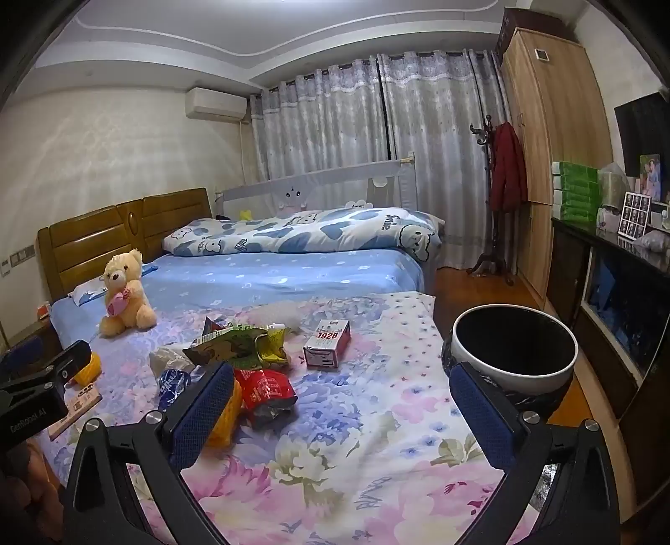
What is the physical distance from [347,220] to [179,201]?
179.9cm

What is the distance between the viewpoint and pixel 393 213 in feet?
3.806

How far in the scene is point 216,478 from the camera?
0.185 meters

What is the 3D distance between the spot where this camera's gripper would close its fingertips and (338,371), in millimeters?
227

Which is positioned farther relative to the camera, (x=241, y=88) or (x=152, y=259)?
(x=241, y=88)

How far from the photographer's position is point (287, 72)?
2.059 meters

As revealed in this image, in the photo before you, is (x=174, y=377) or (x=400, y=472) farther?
(x=174, y=377)

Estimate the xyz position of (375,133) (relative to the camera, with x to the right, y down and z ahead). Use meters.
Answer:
(0.340, -1.486, 2.137)

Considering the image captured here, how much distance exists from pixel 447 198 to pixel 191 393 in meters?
2.479

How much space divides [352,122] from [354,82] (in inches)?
18.58

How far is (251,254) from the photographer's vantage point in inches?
55.66

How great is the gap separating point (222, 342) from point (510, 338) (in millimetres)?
463

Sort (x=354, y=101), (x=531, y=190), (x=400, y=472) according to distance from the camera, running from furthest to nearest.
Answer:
1. (x=354, y=101)
2. (x=531, y=190)
3. (x=400, y=472)

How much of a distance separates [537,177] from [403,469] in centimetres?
192.3

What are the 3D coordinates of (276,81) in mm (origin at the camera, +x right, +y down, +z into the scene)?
(-747, -2413, 2235)

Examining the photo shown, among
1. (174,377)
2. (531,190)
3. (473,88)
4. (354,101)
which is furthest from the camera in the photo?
(354,101)

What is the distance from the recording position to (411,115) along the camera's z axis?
6.417ft

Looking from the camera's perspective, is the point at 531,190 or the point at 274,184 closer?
the point at 531,190

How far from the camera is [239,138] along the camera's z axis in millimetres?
2642

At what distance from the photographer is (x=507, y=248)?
2.015 metres

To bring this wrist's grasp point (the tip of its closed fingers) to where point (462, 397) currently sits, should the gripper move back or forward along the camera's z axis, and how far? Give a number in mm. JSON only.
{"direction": "back", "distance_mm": 44}

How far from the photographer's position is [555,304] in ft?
3.682

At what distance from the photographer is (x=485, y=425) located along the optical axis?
6.7 centimetres

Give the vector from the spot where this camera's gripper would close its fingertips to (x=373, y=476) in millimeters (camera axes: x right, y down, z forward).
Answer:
(29, 135, 59)

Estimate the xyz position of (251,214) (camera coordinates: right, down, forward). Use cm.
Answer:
(-82.2, -67.4, 220.8)

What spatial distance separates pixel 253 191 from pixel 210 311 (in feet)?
6.090

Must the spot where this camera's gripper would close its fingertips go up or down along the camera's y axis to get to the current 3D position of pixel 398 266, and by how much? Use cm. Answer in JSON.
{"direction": "up", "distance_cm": 11.3}
